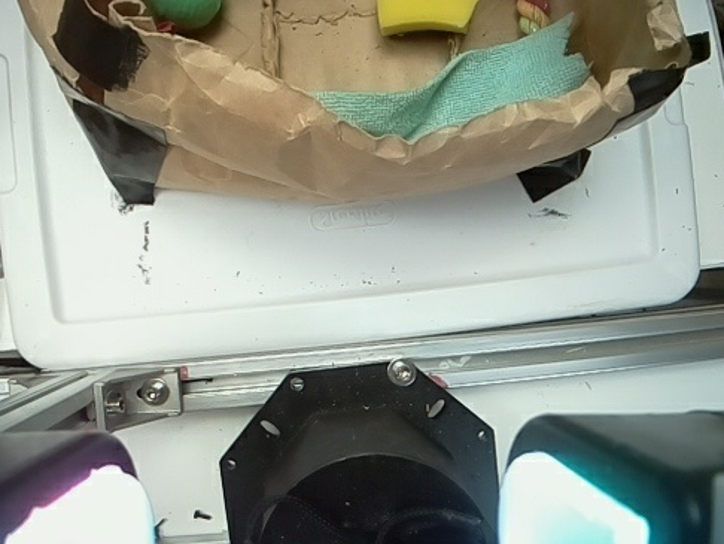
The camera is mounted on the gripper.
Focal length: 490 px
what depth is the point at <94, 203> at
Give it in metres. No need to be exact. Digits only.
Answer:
0.28
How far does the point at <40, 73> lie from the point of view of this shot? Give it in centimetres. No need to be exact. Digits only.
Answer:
28
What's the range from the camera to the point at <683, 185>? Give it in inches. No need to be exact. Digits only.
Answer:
12
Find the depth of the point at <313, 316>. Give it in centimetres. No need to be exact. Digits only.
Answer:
29
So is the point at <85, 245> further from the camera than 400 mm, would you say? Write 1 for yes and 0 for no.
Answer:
0
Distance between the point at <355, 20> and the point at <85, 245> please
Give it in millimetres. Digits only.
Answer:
213
